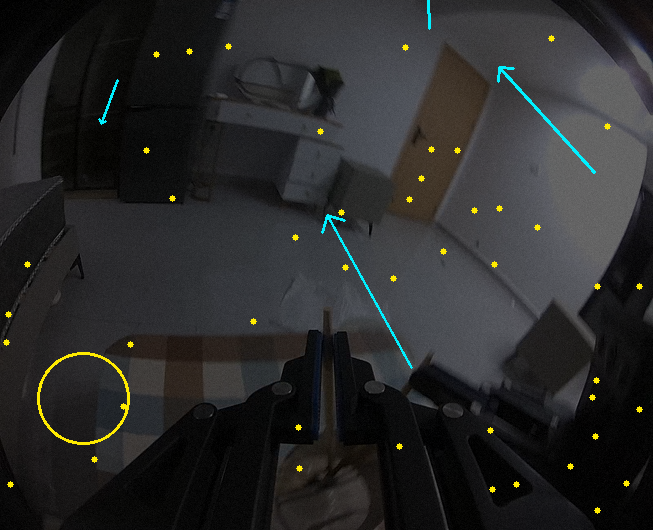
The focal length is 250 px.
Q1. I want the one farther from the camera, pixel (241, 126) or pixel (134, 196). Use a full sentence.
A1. Given pixel (241, 126) and pixel (134, 196), the farther one from the lens is pixel (241, 126).

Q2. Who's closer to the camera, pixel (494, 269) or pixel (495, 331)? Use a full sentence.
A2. In the comparison between pixel (494, 269) and pixel (495, 331), the closer to the camera is pixel (495, 331).

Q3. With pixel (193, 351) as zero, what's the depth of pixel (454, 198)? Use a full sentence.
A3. From the camera, pixel (454, 198) is more distant than pixel (193, 351) by 2.42 m.

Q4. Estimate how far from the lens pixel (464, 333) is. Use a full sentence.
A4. Pixel (464, 333) sits 1.30 m from the camera.

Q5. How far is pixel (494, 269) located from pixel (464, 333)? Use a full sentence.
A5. A straight line from pixel (494, 269) to pixel (464, 333) would be 1.52 m long.

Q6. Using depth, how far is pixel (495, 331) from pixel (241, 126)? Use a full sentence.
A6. A string stretched from pixel (495, 331) to pixel (241, 126) would measure 2.45 m.

